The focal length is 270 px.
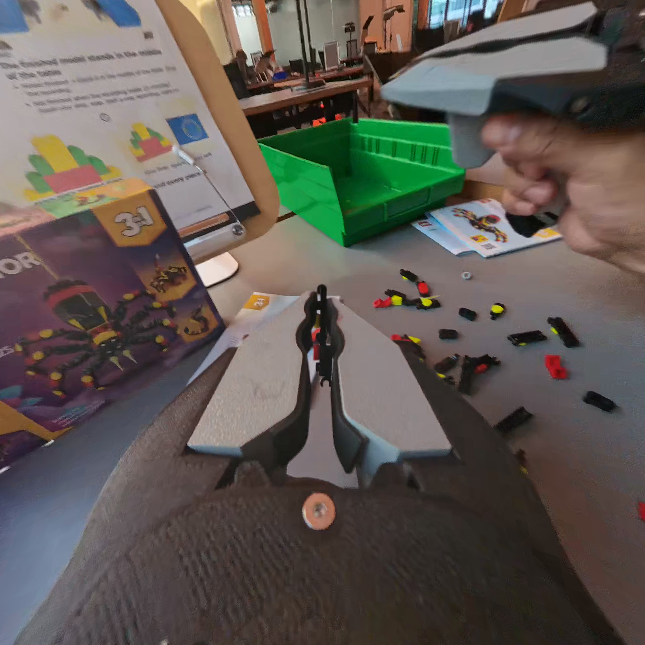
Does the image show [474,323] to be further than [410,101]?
Yes

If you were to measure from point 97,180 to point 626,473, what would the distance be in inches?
16.78

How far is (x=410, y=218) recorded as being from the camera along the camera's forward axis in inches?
15.43

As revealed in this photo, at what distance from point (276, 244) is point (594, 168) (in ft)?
1.11

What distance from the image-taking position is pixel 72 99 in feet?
0.73

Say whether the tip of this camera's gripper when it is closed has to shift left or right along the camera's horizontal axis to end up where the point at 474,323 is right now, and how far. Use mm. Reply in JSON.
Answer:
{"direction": "right", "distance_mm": 137}

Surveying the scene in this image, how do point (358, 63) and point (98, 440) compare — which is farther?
point (358, 63)

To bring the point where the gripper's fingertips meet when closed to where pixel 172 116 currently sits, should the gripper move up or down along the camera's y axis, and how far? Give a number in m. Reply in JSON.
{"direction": "up", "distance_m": 0.183}

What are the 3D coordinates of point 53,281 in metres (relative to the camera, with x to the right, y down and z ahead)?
(-0.164, -0.025, 0.165)

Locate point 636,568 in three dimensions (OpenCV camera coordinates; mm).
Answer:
(143, 112, 123)

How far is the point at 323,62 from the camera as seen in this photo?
4788 mm

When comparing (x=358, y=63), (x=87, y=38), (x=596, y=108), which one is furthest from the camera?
(x=358, y=63)

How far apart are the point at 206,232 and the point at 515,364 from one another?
0.997 feet

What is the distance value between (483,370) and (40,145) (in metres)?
0.39

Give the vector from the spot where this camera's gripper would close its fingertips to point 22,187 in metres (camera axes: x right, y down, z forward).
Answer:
(-0.234, -0.090, 0.060)

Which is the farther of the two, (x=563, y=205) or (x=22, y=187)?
(x=22, y=187)

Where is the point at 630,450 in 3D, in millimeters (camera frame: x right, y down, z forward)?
(179, 74, 157)

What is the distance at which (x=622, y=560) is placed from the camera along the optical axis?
0.412 feet

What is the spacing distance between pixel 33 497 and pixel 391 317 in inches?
11.68

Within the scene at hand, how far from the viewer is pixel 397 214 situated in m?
0.36

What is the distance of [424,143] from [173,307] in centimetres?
42.7

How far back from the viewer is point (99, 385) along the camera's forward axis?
0.21 meters

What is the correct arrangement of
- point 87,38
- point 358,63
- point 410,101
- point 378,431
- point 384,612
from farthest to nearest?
1. point 358,63
2. point 87,38
3. point 410,101
4. point 378,431
5. point 384,612

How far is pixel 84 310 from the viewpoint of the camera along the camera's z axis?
0.18m

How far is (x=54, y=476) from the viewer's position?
0.620 feet

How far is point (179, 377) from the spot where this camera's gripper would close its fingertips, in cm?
16.6

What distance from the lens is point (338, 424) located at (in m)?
0.07
